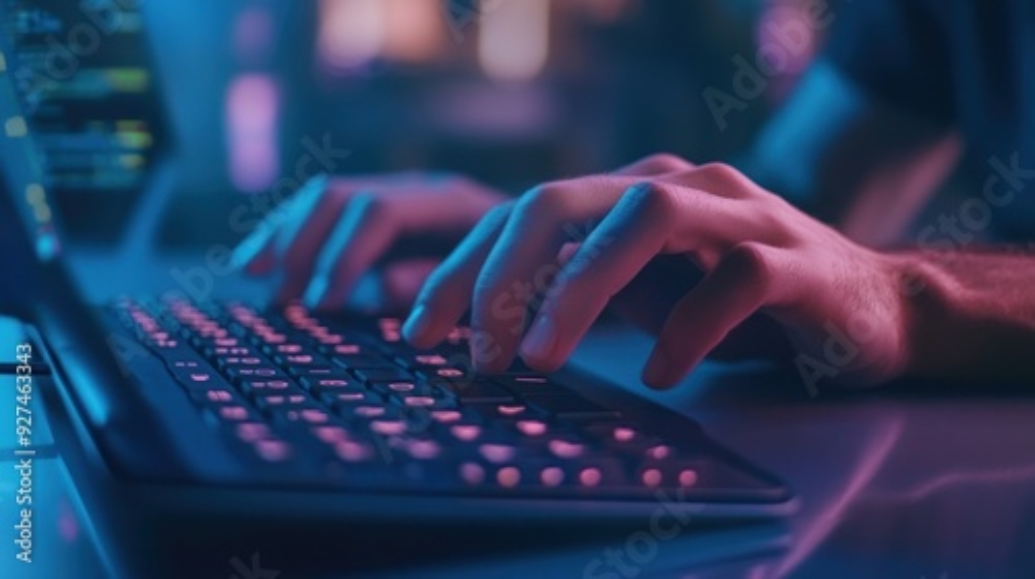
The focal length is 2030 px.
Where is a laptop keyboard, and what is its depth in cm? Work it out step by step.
Pixel: (396, 406)
Opposite edges: (119, 315), (698, 480)
Span in the image = √((698 - 119)² + (480 - 315)²) = 602 px
Real span ≈ 22.0 cm
Depth = focal length × real span / span in the image = 2030 × 22.0 / 602 = 74.2 cm
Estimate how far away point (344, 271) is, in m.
1.107
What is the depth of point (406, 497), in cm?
65.3
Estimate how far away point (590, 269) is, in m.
0.812
